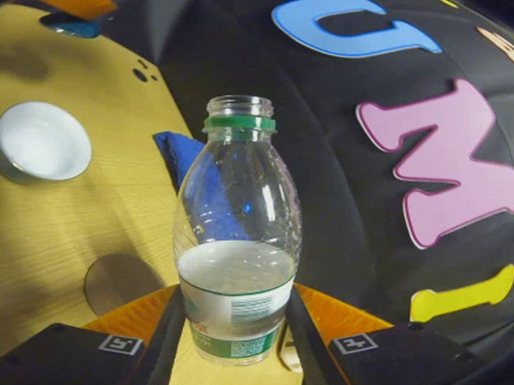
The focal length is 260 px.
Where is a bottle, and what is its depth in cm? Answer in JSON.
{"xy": [239, 229], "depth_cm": 10.1}
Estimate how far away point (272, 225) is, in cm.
10.3
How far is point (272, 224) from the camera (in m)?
0.103
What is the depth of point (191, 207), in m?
0.107
